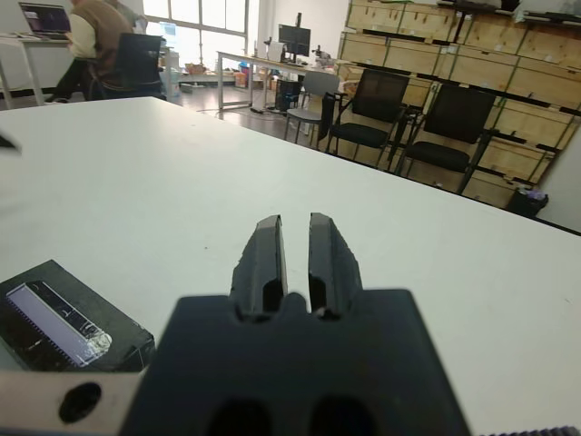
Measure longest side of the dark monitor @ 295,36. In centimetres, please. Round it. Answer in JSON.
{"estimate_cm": 47}
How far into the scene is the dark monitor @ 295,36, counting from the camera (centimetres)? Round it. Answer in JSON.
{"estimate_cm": 404}
